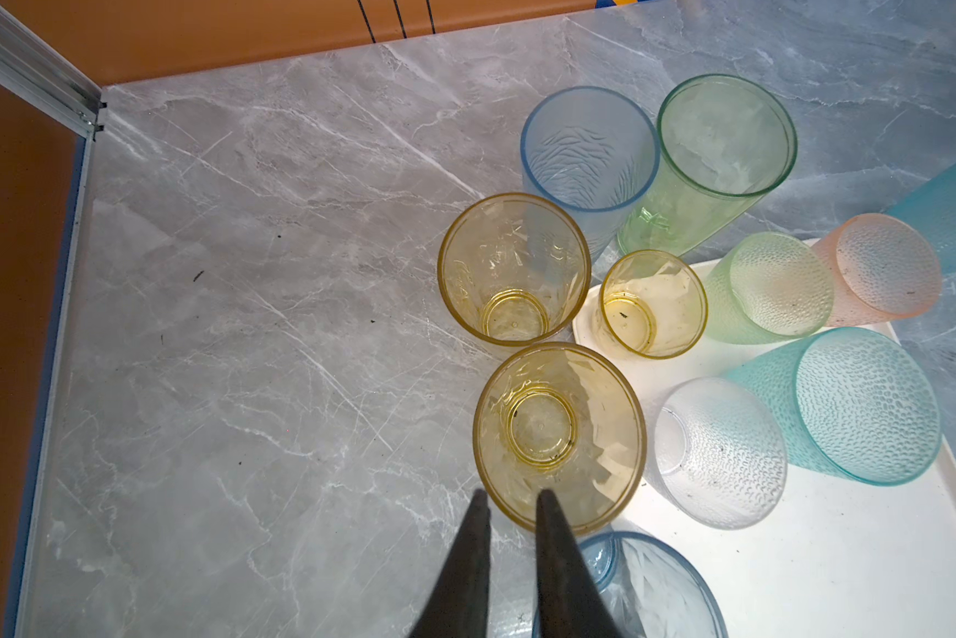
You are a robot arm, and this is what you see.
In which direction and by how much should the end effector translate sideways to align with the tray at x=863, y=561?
Right 268 millimetres.

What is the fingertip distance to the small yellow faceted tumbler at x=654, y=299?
Around 258 millimetres.

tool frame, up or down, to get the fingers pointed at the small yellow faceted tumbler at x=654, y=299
Down.

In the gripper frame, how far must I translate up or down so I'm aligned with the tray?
Down 204 millimetres.

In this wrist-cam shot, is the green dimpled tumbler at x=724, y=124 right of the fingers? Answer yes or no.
Yes.

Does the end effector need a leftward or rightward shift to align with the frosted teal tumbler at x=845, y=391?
Right.

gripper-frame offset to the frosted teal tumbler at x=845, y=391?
Right 185 millimetres; down 46 millimetres; forward 98 millimetres.

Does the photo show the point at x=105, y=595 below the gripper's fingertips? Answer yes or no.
Yes.

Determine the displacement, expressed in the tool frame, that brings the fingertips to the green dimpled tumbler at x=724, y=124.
Right 145 millimetres; up 75 millimetres; forward 210 millimetres.

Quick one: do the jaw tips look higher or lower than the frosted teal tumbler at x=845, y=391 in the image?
Lower.

